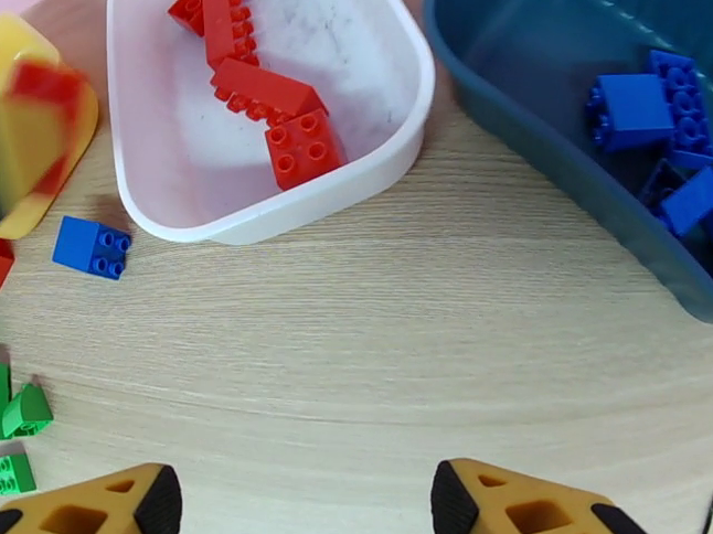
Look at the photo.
### Sorting the image centre and the teal tray at <507, 120> by x ascending, which comes first, the object or the centre?
the centre

### If only the left half of the picture were blacked out, would the blue lego at <93, 246> be mostly blacked out too?
yes

